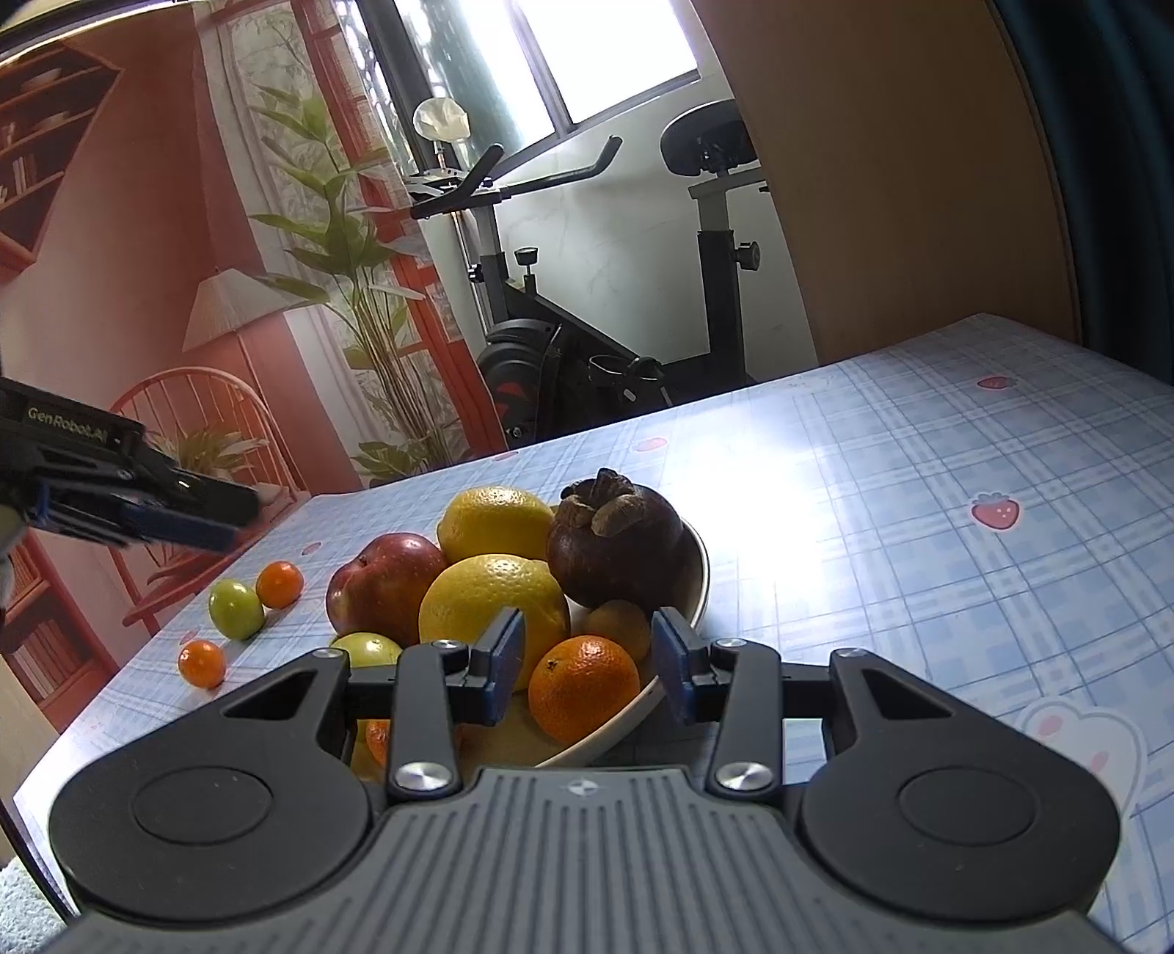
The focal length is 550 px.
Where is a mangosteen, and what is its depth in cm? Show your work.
Location: (617, 544)
Edge pixels: (550, 531), (683, 552)
Size in the image = √((683 − 550)² + (552 − 531)²) = 135 px
True size ≈ 5.6 cm
Distance from the camera = focal length × true size ÷ size in the image = 550 × 5.6 ÷ 135 = 22.8 cm
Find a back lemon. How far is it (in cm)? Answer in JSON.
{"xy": [496, 522], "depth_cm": 26.7}
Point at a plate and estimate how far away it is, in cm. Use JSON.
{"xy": [695, 566], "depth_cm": 21.3}
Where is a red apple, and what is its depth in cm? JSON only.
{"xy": [386, 588], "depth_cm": 23.5}
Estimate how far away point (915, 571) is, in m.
0.19
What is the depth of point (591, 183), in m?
1.25
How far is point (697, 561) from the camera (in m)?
0.21
